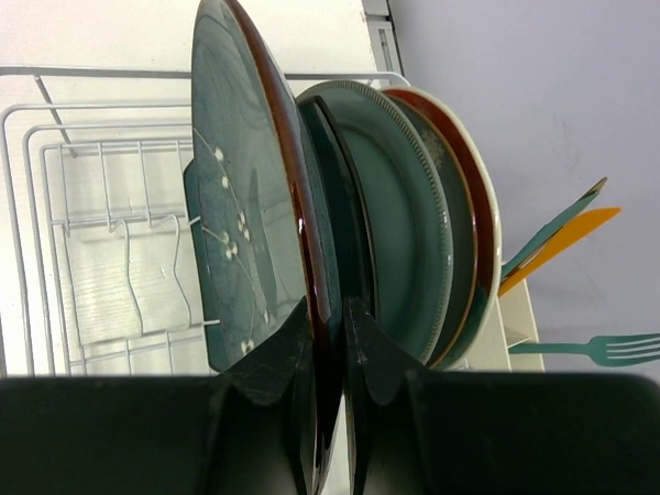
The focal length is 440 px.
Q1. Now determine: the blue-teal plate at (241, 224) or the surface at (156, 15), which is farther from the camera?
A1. The farther one is the surface at (156, 15).

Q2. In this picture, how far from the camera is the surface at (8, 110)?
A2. Maybe 29.8 centimeters.

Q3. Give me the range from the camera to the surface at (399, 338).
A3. Roughly 25.3 centimeters from the viewpoint.

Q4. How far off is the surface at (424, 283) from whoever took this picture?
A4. The depth is 24.1 centimeters.

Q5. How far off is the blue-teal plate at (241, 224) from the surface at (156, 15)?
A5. Just about 30.0 centimeters.

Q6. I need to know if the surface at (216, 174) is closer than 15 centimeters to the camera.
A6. No.

